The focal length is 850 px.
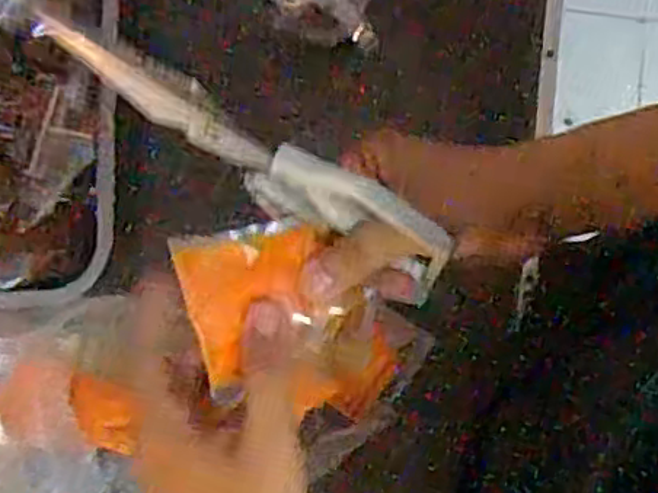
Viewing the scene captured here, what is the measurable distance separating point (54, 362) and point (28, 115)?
189 mm

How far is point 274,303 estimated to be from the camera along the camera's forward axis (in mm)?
388

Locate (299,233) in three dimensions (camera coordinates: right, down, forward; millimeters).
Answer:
(-13, -5, 383)

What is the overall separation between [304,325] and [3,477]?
30.2 cm

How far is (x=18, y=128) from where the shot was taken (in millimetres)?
663

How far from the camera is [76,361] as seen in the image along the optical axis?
24.72 inches

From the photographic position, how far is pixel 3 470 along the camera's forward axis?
57.8cm

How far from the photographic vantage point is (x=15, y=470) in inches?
22.80

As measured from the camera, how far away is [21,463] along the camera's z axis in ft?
1.904

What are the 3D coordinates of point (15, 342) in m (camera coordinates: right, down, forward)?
(-0.223, 0.070, 0.623)

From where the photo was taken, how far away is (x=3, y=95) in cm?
66.4

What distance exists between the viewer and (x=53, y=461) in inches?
22.97

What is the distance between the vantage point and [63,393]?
1.969 feet

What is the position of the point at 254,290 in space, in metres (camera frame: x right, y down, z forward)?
(-0.033, 0.020, 0.387)
